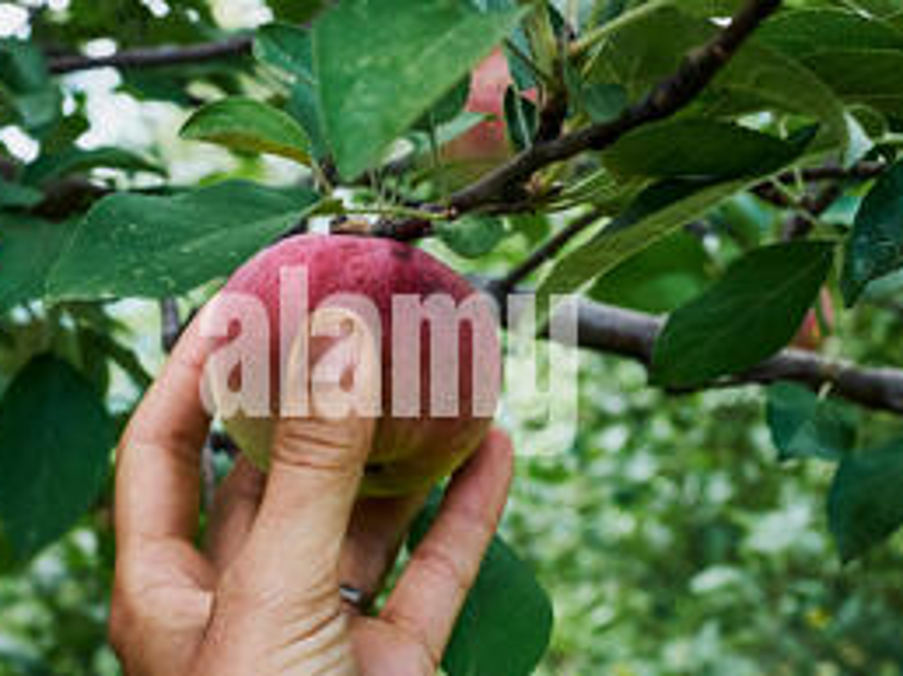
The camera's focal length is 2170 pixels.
how far away is the red apple located at <407, 345> from the camera in this shot
A rough figure will do.
Answer: 594 mm
Set the gripper width for the red apple located at <407, 345>: how wide is it? A rough figure will do.
Answer: 69 mm
